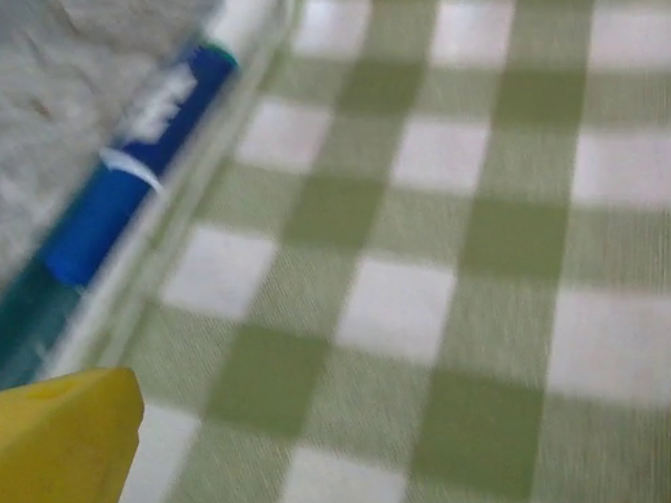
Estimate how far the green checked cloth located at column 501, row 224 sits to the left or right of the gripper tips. Right: 2.5 centimetres.
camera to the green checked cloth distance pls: Approx. 14.0 centimetres.
